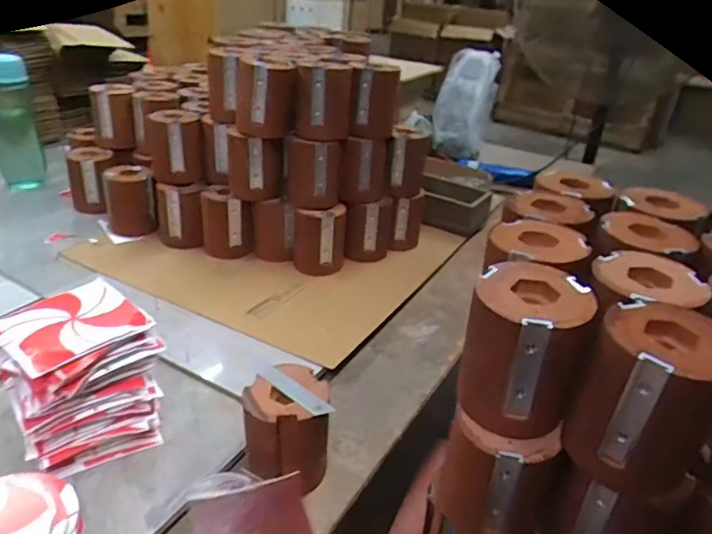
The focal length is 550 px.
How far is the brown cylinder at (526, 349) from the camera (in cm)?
39.2
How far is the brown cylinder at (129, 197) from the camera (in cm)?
91.7
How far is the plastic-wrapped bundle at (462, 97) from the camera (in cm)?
140.6
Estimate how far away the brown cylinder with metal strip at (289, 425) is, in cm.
52.2
